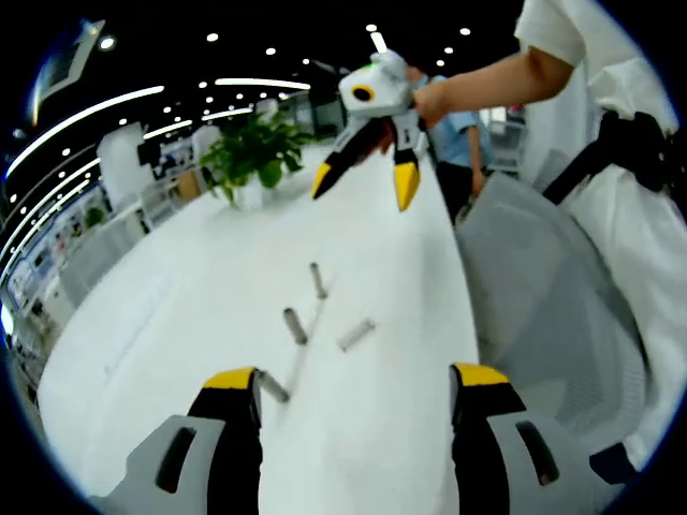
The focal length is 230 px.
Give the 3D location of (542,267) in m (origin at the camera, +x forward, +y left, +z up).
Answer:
(0.217, -0.246, -0.006)

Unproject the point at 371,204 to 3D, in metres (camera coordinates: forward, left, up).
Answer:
(0.578, -0.054, 0.152)

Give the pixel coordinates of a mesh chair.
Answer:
(547, 311)

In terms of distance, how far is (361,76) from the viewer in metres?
0.195

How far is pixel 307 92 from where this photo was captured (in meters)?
4.068

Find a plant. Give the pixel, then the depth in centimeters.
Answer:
(252, 156), 55.6 centimeters

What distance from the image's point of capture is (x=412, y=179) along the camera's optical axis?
21.9cm

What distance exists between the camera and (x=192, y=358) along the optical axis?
9.69 inches

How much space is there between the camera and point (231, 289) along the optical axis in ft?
1.197

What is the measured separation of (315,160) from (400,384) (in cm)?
125.5

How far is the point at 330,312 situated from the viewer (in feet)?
0.990

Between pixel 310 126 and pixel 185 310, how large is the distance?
5317mm

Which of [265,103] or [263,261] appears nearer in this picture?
[263,261]

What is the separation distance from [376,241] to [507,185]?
266 millimetres

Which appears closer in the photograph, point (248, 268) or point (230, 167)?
point (248, 268)

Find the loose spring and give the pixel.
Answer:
(356, 334)

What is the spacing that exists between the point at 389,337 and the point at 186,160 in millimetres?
6113

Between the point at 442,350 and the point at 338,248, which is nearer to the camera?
the point at 442,350

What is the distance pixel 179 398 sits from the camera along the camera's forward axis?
193mm

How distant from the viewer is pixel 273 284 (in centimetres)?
36.2
